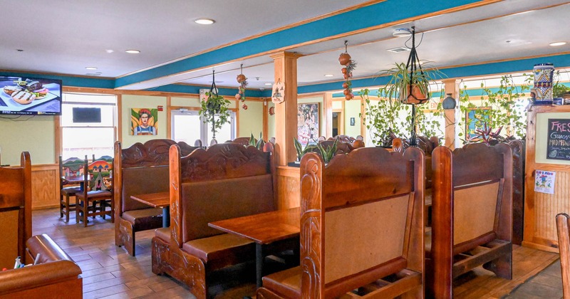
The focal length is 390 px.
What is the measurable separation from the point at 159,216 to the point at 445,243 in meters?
2.95

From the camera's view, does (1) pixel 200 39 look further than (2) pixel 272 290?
Yes

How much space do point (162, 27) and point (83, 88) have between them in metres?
4.49

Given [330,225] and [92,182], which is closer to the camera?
[330,225]

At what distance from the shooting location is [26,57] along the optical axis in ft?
18.8

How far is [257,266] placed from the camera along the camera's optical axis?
9.12 ft

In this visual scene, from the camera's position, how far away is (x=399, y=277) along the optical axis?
244cm

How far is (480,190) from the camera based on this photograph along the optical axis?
3.04 metres

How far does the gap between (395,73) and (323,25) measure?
33.4 inches

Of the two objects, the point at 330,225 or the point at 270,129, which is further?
the point at 270,129

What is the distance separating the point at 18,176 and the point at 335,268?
5.34ft

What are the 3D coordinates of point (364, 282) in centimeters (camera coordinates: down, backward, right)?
(74, -217, 44)

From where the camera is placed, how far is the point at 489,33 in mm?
4605

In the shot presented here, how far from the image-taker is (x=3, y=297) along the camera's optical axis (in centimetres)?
89

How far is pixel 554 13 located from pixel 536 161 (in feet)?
4.78

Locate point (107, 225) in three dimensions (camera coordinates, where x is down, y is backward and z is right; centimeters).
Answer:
(109, -559, -253)

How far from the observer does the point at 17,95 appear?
6746 mm

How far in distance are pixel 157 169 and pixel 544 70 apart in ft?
13.7

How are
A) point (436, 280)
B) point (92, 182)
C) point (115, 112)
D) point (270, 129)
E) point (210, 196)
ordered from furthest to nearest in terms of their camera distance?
1. point (270, 129)
2. point (115, 112)
3. point (92, 182)
4. point (210, 196)
5. point (436, 280)

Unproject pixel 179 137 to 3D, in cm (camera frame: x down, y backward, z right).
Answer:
(-28, -938, -252)

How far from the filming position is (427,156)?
407 centimetres

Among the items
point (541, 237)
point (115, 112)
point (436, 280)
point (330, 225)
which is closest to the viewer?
point (330, 225)

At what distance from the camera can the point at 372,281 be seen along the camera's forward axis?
87.9 inches
